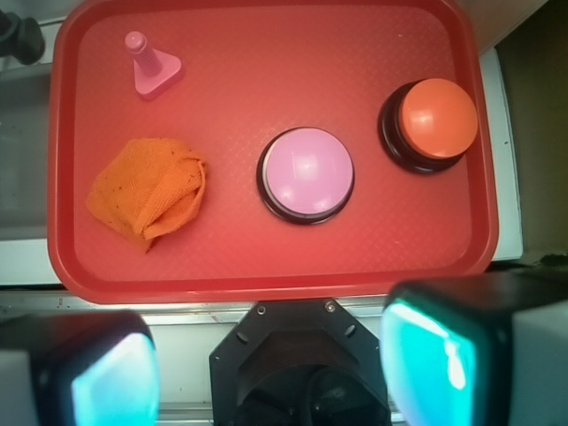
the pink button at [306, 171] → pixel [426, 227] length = 13 cm
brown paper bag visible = No
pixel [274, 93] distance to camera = 29 cm
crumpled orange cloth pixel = [147, 190]
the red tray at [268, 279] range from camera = 28 cm
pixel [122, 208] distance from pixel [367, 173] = 22 cm
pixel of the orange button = [435, 123]
